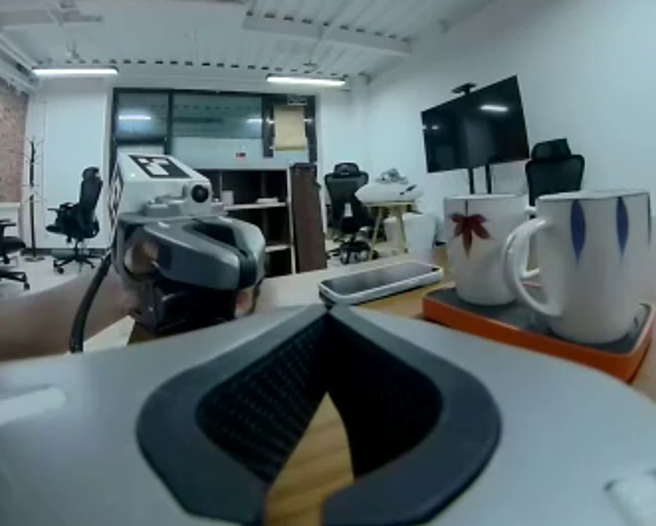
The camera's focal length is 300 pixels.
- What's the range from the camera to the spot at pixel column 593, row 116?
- The distance from the camera to the spot at pixel column 593, row 116 is 167.4 cm.
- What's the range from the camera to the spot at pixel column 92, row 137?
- The distance from the camera to the spot at pixel column 92, row 137 is 345.3 cm.
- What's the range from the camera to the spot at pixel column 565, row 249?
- The distance from the camera to the spot at pixel column 565, row 249 is 15.9 cm.
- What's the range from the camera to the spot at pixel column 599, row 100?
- The distance from the camera to the spot at pixel column 599, row 100 is 158.5 cm.
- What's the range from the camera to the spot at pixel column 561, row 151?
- The distance from the camera to the spot at pixel column 561, row 151 is 189.1 cm.
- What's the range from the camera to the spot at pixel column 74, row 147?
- The distance from the camera to the spot at pixel column 74, row 147 is 338.1 cm.
